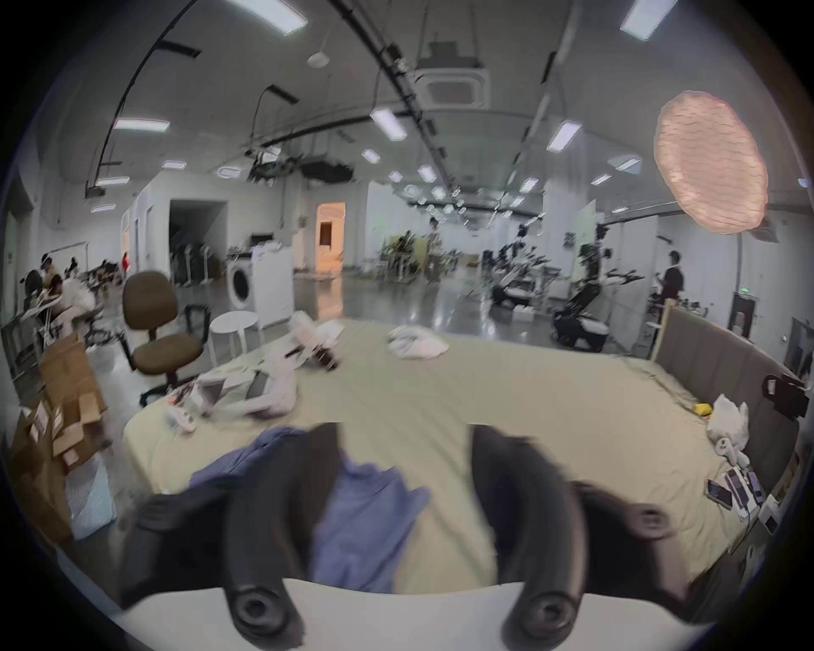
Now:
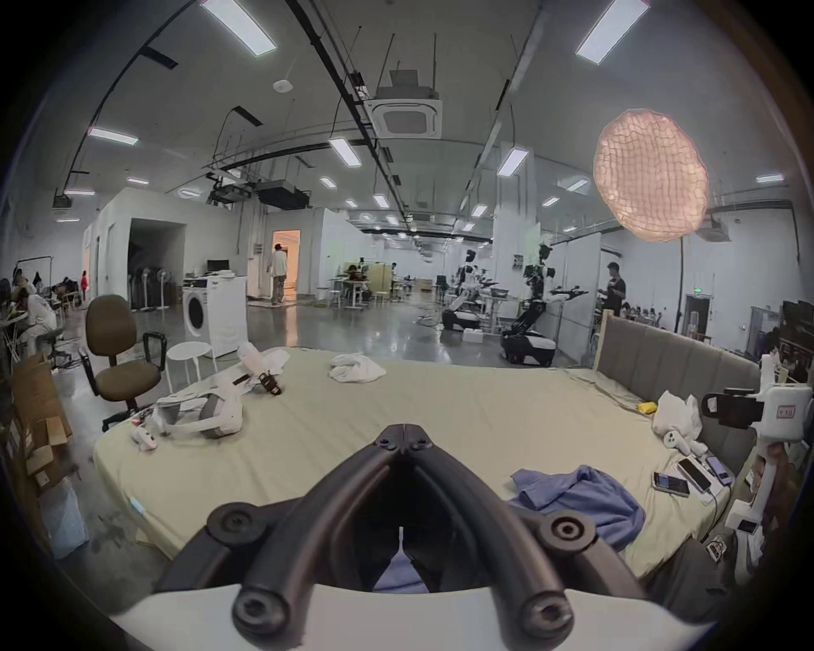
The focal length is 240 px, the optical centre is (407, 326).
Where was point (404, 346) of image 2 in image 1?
[448, 320]
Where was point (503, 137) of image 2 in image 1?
[551, 111]
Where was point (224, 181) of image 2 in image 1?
[264, 158]
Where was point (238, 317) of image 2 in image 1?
[284, 288]
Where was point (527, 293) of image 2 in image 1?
[581, 273]
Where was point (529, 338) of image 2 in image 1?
[582, 321]
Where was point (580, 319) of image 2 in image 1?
[634, 306]
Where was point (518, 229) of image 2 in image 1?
[569, 206]
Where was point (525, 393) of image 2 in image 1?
[589, 380]
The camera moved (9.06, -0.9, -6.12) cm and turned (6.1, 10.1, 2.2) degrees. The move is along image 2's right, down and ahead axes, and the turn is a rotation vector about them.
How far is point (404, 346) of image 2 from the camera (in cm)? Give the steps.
Match in image 1: (448, 320)
Lens distortion: small
Corrected for the turn = (448, 320) rotated by (-6.1, -10.1, -2.2) degrees = (406, 345)
Shift in x = 406 − 404 = 2 px, too small to triangulate
Depth ≈ 336.0 cm
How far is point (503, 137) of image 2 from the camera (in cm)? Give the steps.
Match in image 1: (551, 111)
Lens distortion: too large to triangulate
Depth ≈ 477.2 cm
